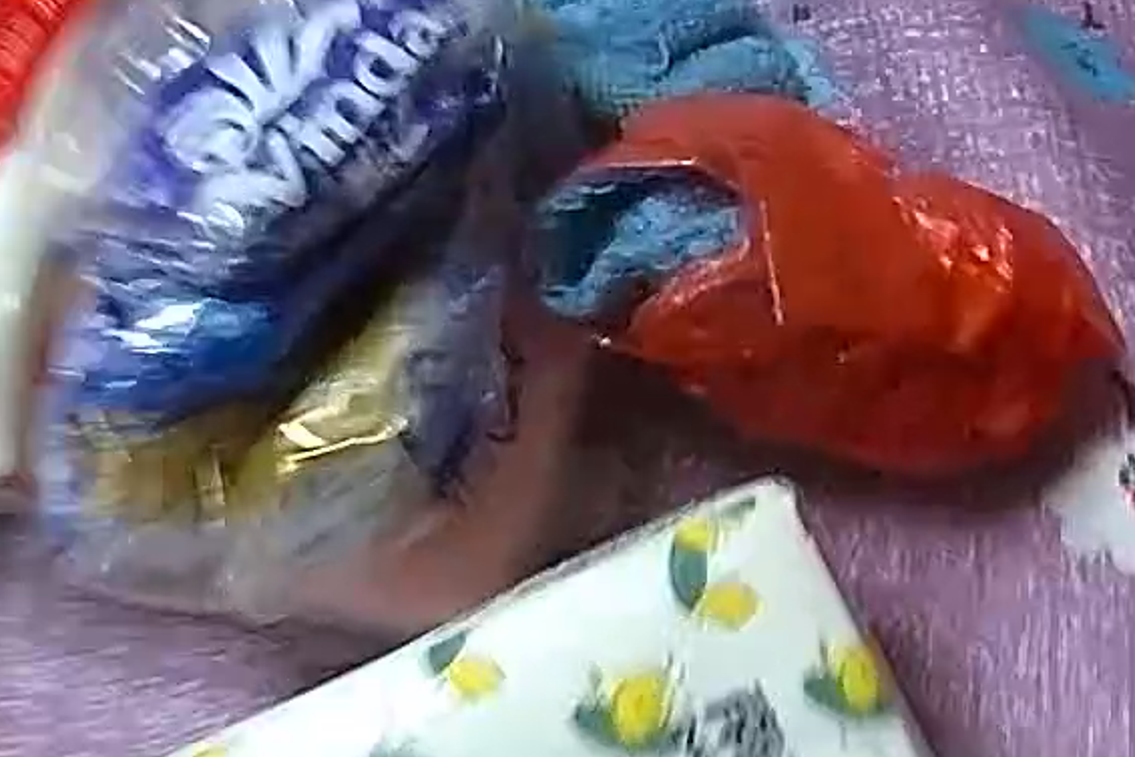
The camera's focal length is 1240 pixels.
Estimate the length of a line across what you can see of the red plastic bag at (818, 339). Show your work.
Actual size ≈ 3.6 cm
Edges: (770, 446), (901, 159)
Size in pixels = √((901 − 770)² + (446 − 159)²) = 315 px
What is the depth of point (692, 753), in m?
0.114
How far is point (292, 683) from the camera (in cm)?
15.2
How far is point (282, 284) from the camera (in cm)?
11.7
